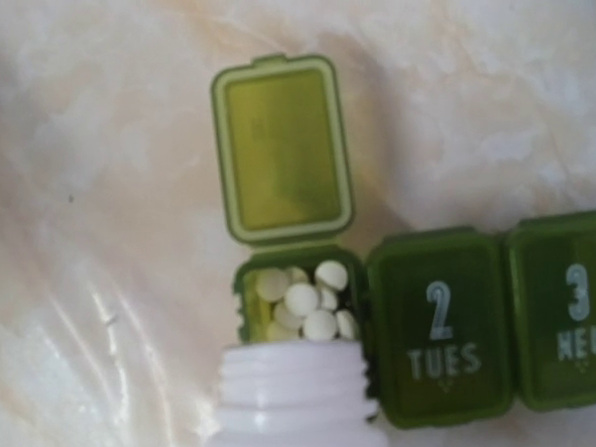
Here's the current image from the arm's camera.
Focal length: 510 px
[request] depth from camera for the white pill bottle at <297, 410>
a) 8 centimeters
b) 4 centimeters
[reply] a) 8 centimeters
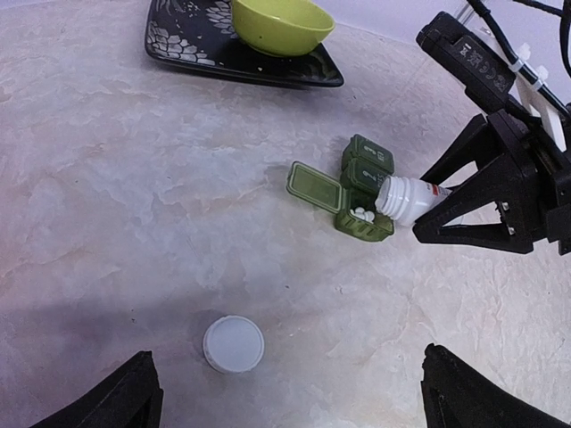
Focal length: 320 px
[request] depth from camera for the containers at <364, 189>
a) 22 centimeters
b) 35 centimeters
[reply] a) 22 centimeters
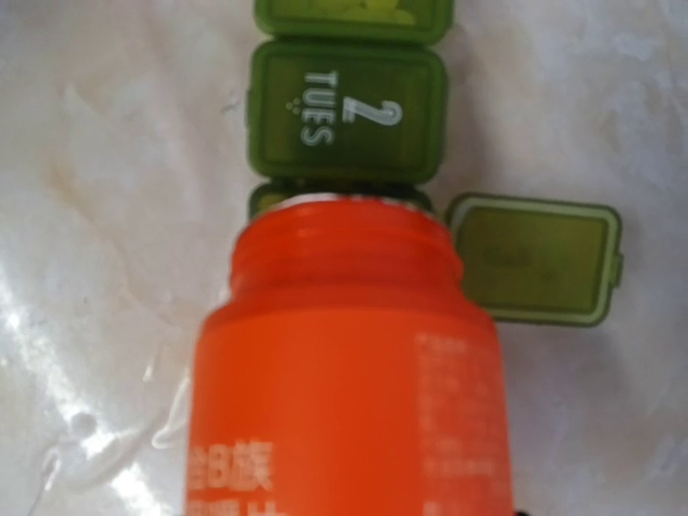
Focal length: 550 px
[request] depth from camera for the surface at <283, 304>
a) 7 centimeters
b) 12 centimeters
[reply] a) 7 centimeters
